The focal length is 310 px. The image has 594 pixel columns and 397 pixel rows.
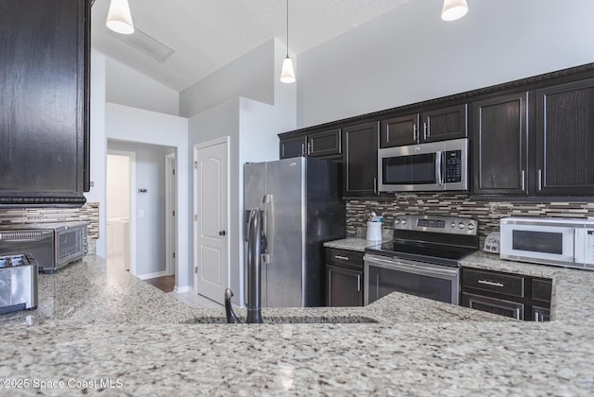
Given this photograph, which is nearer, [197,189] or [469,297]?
[469,297]

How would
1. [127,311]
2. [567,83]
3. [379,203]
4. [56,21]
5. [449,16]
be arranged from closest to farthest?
1. [56,21]
2. [127,311]
3. [449,16]
4. [567,83]
5. [379,203]

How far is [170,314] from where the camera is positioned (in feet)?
3.76

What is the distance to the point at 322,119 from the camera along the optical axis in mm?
3958

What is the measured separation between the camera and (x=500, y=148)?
232 cm

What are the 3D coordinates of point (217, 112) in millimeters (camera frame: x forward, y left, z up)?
(3937, 1003, 1082)

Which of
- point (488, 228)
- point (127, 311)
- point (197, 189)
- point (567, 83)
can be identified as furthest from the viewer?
point (197, 189)

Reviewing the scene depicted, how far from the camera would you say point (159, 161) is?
17.7 ft

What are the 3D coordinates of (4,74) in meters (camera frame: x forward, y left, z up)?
(0.64, 0.60, 0.26)

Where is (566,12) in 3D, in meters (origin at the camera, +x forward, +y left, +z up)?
(2.31, -1.99, 1.37)

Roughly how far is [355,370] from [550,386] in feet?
0.82

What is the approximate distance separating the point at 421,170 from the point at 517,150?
689 millimetres

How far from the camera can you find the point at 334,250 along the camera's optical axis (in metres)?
3.09

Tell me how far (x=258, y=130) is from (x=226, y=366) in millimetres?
3541

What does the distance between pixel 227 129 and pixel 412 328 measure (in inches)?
139

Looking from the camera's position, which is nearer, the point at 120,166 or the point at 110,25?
the point at 110,25

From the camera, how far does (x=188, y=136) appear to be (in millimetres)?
4470

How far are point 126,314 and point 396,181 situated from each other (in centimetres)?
236

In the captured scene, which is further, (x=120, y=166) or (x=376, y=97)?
(x=120, y=166)

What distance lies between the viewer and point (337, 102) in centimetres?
380

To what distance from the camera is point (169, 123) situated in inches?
170

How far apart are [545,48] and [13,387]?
3.33 metres

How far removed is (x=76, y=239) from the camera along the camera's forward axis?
84.7 inches
